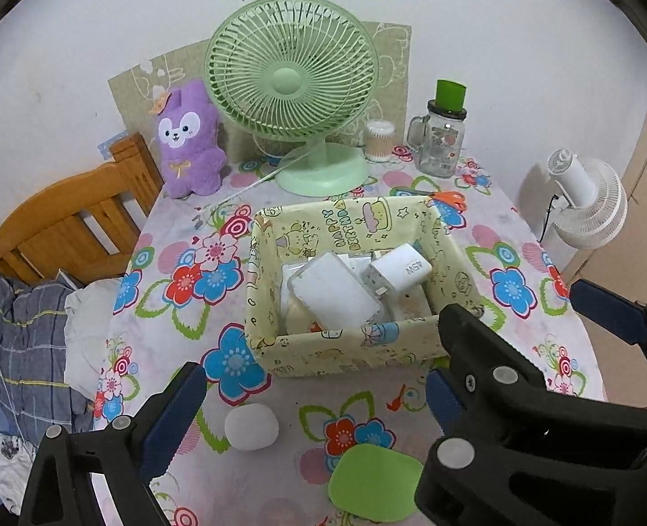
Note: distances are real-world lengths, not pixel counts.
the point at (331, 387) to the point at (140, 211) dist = 646 mm.
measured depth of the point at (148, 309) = 333 mm.
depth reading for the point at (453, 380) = 80 mm.
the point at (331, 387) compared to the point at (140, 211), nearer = The point at (331, 387).
